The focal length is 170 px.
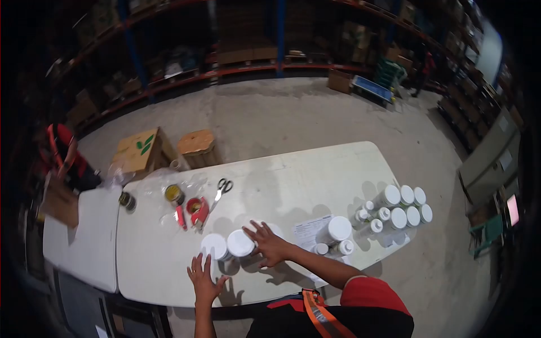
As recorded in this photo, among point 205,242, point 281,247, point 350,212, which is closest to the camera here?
point 281,247

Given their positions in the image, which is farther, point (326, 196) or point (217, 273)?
point (326, 196)

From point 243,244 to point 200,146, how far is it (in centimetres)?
98.2

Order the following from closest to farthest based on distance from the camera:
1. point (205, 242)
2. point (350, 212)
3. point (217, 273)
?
1. point (205, 242)
2. point (217, 273)
3. point (350, 212)

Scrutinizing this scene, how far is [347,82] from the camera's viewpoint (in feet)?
8.278

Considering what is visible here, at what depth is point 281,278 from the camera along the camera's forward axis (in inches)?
25.11

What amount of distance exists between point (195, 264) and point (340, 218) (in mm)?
544

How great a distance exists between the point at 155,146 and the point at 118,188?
452 millimetres

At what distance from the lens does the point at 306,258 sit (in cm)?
44.5

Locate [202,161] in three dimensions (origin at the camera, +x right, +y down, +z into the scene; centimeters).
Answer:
(-54.2, -6.3, 138.9)

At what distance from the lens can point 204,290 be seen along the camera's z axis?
383 millimetres

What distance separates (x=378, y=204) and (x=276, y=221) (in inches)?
19.95

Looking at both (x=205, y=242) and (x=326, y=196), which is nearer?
(x=205, y=242)

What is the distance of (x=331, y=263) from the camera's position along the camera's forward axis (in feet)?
1.371

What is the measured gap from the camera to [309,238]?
0.749 meters

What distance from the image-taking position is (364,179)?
892mm

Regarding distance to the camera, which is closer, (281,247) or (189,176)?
(281,247)

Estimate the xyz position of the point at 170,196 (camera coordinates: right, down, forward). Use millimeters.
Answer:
(-497, 144, 787)

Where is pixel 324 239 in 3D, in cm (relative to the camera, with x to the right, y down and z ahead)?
(24.6, 30.1, 67.1)

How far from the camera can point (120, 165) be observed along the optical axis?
3.029ft

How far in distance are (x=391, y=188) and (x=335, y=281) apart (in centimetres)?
51.6

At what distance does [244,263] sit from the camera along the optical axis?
0.676 m

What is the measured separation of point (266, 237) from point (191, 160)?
1083 mm
